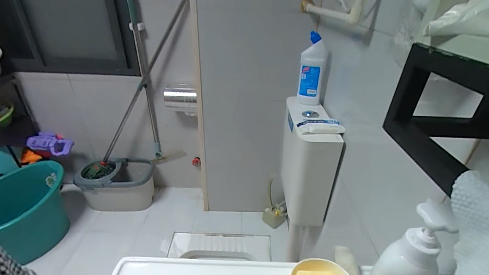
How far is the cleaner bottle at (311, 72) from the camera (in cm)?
90.3
